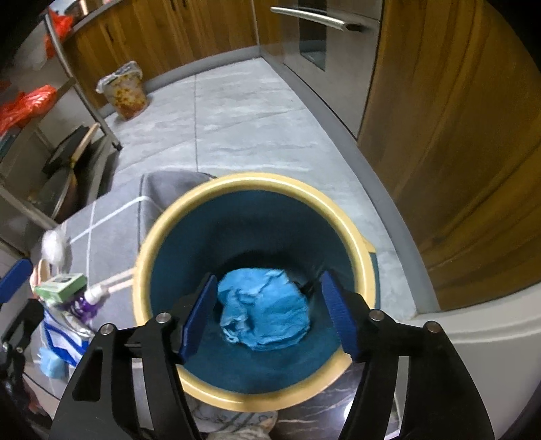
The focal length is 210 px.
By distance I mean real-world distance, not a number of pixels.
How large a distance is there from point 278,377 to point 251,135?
2.242ft

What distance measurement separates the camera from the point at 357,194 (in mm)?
529

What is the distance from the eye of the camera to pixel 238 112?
2.461 ft

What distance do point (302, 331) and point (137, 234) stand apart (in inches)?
11.54

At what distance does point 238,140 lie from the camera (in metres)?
0.663

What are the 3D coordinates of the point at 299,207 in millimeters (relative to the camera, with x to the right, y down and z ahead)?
(34, -19, 247)

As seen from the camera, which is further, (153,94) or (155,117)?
(153,94)

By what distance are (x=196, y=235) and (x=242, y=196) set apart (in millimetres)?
84

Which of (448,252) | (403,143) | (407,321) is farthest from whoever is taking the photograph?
(407,321)

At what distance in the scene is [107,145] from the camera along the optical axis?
0.642 meters

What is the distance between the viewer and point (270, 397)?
0.465ft

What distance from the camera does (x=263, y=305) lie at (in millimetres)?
308

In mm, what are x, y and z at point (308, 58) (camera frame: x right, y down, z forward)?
(121, -539, 512)

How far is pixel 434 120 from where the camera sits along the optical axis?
20.9 centimetres

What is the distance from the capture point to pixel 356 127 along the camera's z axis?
443 mm

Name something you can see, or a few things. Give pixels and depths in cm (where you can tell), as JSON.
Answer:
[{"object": "green box", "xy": [61, 288]}, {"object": "lined waste basket", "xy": [124, 91], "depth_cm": 72.4}, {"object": "crumpled light-blue cloth", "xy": [266, 304], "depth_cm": 30.8}, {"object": "white wad", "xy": [54, 248]}, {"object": "metal shelf rack", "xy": [84, 101]}]

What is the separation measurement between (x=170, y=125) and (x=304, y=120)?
571 mm

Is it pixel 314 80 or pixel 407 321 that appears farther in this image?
pixel 314 80
